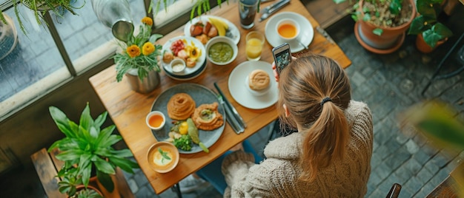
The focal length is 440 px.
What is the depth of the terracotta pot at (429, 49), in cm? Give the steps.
Edge pixels: (416, 36), (446, 41)
Actual size across the line of sight: about 23.8 cm
Size in the image = sqrt((446 - 416)^2 + (41 - 36)^2) = 30 px
Distance = focal length * actual size / size in the image = 440 * 23.8 / 30 = 349.1 cm
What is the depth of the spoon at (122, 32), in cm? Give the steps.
Edge pixels: (128, 21), (117, 39)
Actual size across the line of sight: about 9.7 cm
Size in the image = sqrt((128 - 117)^2 + (39 - 21)^2) = 21 px
Distance = focal length * actual size / size in the image = 440 * 9.7 / 21 = 203.2 cm
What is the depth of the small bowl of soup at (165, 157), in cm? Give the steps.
Edge pixels: (147, 157), (179, 157)
Actual size across the line of sight: about 15.6 cm
Size in the image = 179 - 147 = 32 px
Distance = focal length * actual size / size in the image = 440 * 15.6 / 32 = 214.5 cm
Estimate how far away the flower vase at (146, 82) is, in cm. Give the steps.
Edge pixels: (127, 80), (160, 80)
Actual size across the line of sight: about 16.5 cm
Size in the image = 160 - 127 = 33 px
Distance = focal length * actual size / size in the image = 440 * 16.5 / 33 = 220.0 cm
